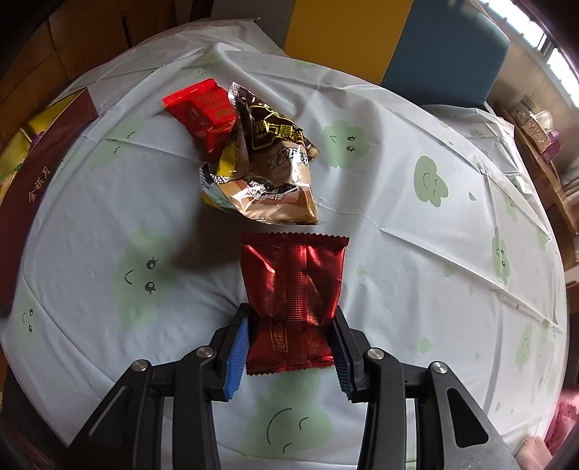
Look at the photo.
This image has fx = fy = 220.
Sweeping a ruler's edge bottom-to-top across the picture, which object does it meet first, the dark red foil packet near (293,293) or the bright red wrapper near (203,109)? The dark red foil packet.
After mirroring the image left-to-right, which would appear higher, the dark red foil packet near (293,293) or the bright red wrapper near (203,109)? The bright red wrapper.
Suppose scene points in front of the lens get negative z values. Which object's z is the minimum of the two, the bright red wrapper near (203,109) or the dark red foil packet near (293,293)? The bright red wrapper.
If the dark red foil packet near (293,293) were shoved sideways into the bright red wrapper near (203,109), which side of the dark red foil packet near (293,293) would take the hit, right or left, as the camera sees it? Left.
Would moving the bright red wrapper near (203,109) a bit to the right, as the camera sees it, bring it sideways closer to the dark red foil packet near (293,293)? Yes.
